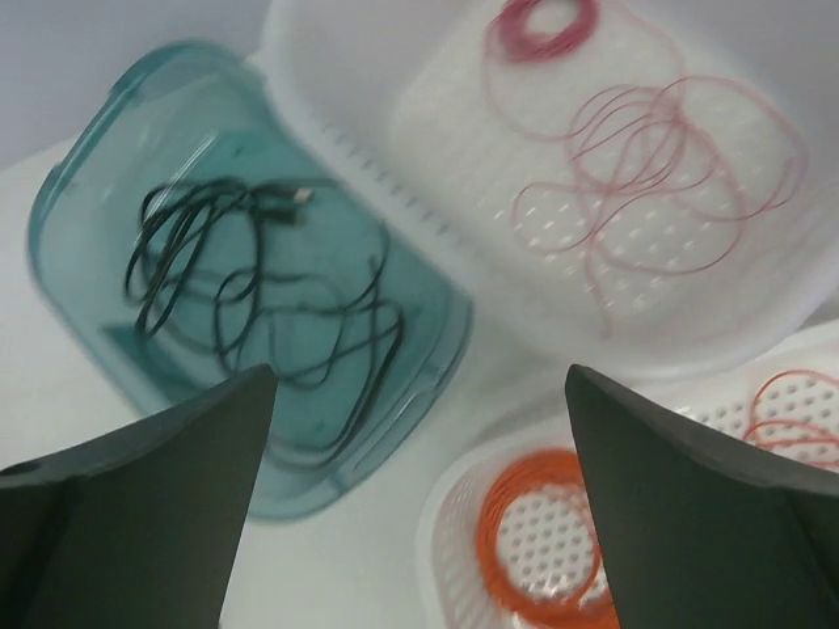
Q: Relative to the orange coil at (546,471), is a leftward gripper move in the camera view a move toward or away from it?
A: away from
Q: If the camera pans right, does the orange coil at (546,471) leave the frame earlier or later than whatever is at the centre right now?
A: later
